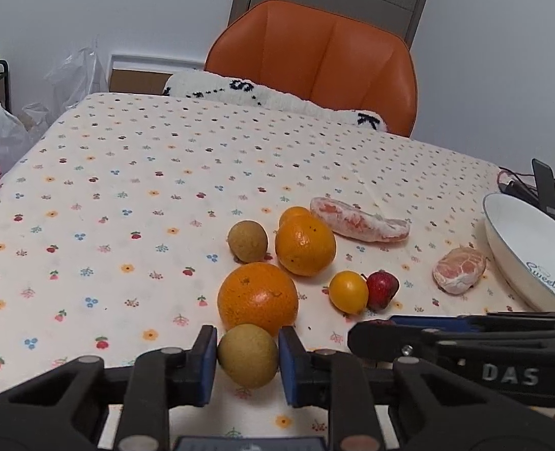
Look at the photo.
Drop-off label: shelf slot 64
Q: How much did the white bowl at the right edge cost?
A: Can't tell from the photo
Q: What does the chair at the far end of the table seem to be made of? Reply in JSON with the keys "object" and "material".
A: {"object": "chair", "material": "leather or imitation leather"}
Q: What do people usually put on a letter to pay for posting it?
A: A postage stamp
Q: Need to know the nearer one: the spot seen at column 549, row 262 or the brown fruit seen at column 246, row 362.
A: The brown fruit is closest.
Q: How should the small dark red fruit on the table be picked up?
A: Gently, with a light grip
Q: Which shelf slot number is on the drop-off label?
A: The label gives shelf slot 64.
